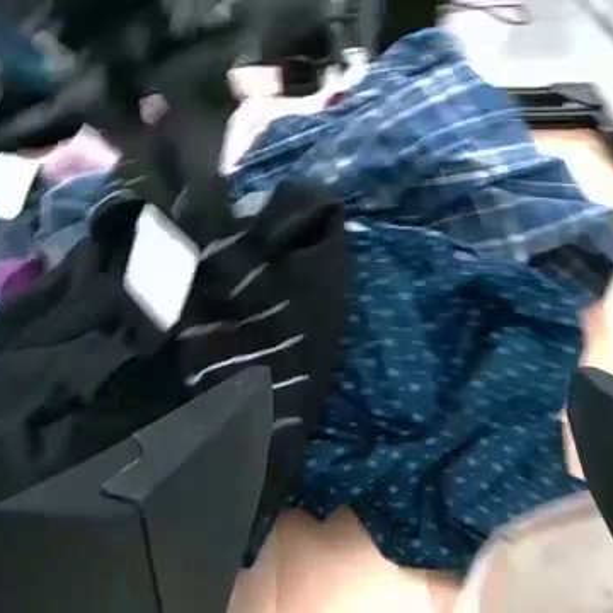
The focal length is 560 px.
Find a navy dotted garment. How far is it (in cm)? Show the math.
Position in the image: (436, 445)
Edges: (425, 565), (487, 260)
Size in the image = √((487 − 425)² + (565 − 260)²) = 311 px
Physical size ≈ 20.4 cm
Depth = focal length × physical size ÷ size in the image = 560 × 20.4 ÷ 311 = 36.7 cm
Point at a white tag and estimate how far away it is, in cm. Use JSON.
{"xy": [164, 256], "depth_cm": 28.4}
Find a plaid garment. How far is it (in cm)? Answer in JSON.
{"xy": [426, 155], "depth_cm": 41.8}
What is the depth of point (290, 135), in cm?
45.7
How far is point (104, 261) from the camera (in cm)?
35.2
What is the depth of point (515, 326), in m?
0.377
